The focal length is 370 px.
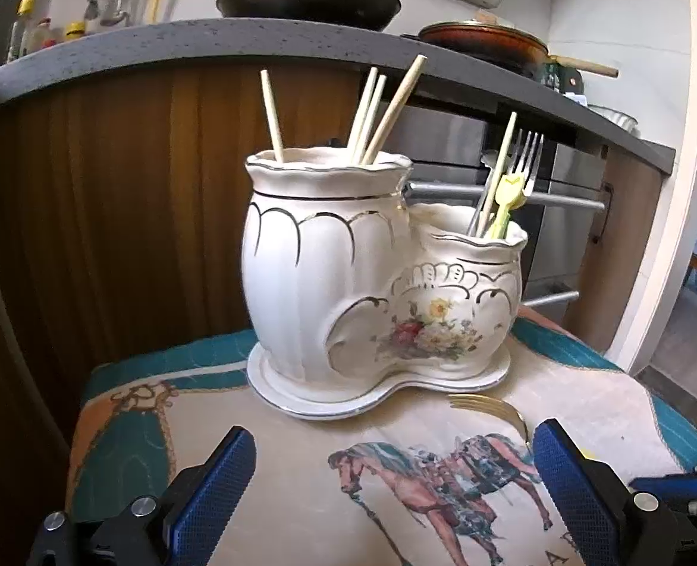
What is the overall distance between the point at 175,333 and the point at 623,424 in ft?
1.574

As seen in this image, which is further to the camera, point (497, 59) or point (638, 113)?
point (638, 113)

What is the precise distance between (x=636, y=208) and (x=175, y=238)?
107.8 centimetres

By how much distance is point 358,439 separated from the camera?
202mm

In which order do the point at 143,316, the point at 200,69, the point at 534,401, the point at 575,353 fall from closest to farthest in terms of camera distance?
the point at 534,401
the point at 575,353
the point at 200,69
the point at 143,316

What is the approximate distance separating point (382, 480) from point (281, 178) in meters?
0.160

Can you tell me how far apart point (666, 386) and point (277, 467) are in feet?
5.178

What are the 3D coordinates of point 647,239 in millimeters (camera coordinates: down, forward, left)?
(-177, 879, -938)

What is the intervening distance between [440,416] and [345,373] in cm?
7.8

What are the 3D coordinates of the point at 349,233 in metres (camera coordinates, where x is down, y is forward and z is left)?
(-0.022, 0.160, 0.000)

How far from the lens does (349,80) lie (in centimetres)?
38.8

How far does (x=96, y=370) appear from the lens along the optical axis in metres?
0.254

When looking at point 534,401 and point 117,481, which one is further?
point 534,401

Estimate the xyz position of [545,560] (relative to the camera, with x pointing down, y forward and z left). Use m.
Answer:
(0.134, 0.120, -0.093)

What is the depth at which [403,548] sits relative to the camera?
137 mm

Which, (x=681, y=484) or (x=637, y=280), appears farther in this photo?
(x=637, y=280)

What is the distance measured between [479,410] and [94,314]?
42.4cm

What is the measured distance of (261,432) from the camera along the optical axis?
0.665ft

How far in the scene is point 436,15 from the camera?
35.69 inches

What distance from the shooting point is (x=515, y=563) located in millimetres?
122

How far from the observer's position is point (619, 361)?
39.80 inches

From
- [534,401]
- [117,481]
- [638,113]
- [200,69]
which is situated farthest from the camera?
[638,113]

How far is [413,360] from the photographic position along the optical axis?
21.9cm
